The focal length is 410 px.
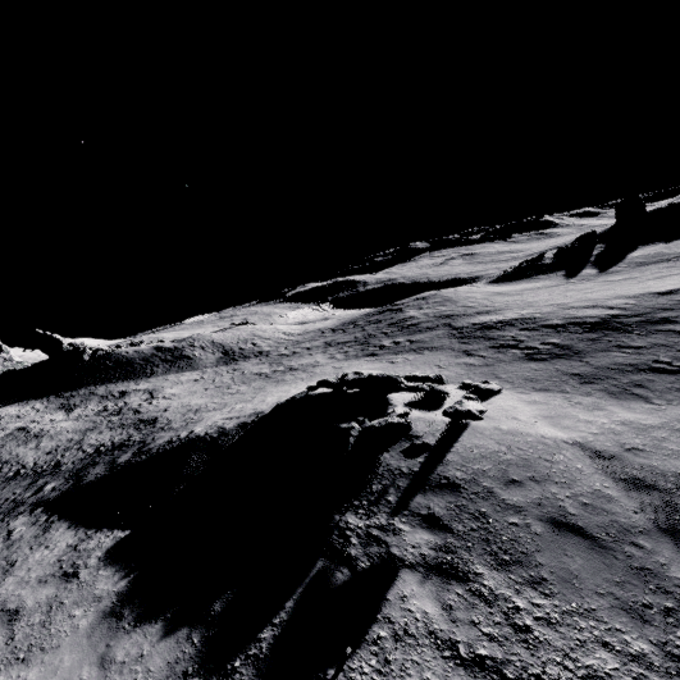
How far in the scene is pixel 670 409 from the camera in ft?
32.0

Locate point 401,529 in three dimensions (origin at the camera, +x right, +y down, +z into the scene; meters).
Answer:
(1.20, 3.65, 7.68)

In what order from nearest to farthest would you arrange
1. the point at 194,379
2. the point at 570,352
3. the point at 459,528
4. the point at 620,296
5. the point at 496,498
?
the point at 459,528, the point at 496,498, the point at 570,352, the point at 620,296, the point at 194,379

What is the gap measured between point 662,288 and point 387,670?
910 inches

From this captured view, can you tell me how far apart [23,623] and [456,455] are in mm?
9081

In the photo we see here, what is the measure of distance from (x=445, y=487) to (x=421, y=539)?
1494 mm

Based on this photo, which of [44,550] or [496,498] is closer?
[496,498]

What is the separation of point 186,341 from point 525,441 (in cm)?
3566

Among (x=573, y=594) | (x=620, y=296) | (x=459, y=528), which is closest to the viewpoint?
(x=573, y=594)

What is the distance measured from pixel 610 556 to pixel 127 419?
23.7 meters

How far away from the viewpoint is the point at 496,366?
50.1ft

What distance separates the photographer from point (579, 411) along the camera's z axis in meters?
10.5

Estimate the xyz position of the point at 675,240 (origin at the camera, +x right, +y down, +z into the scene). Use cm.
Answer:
(3259, -962, 3784)

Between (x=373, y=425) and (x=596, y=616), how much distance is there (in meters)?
5.63

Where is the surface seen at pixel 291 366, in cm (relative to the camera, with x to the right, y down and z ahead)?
(-292, 173, 2563)

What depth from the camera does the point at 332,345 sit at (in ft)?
95.1

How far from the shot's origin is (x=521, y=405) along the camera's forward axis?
11.6m

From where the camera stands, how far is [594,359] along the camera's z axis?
1363 cm

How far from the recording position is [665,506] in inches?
277

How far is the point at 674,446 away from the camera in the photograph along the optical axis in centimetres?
833

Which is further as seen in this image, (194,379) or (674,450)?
(194,379)

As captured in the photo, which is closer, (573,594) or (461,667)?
(461,667)

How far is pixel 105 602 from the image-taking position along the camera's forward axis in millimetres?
7806
